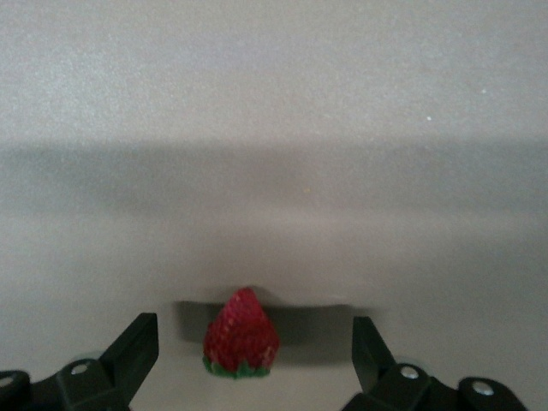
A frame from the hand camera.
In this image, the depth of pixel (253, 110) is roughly 13 centimeters.
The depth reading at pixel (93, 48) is 13 centimeters.
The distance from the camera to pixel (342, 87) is 13 centimeters.
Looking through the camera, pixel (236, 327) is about 14 centimeters away.
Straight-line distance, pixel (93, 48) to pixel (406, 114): 13 centimeters.
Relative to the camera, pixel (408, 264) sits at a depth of 15 centimeters.
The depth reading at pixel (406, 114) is 13 centimeters.
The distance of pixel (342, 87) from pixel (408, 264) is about 8 centimeters.
